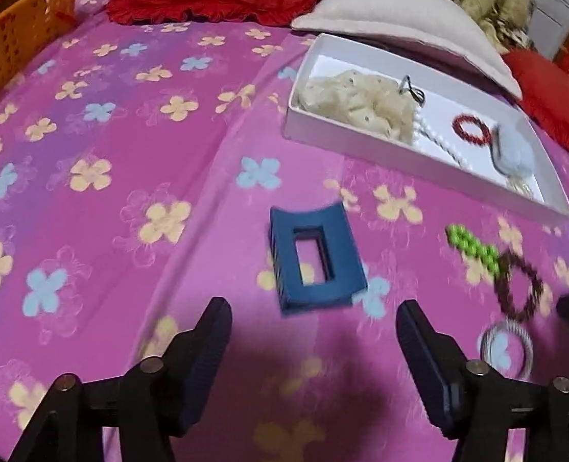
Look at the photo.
Prompt: What's the range from the camera to the spot at pixel column 318, row 402?
Response: Approximately 158 mm.

Prompt: Taking 200 mm as the threshold, is the spot at pixel column 543, row 225 beyond it from the camera?
Response: Yes.

Prompt: Depth estimate for the spot at pixel column 182, row 176, please.
Response: Approximately 232 mm.

Prompt: What's the camera's distance to the spot at pixel column 192, row 137?
Response: Approximately 257 mm.

Prompt: Length of the straight line joining the spot at pixel column 245, row 432 and the spot at pixel column 182, row 176?
Response: Approximately 183 mm.

Prompt: In this picture, how far from the camera is the spot at pixel column 394, row 151?
Response: Approximately 251 mm.

Prompt: So is the spot at pixel column 374, row 235 further from the camera than 500 mm, would you say?
Response: No.

Prompt: Depth of the spot at pixel column 245, row 432 from the viewer?
Response: Approximately 144 mm.

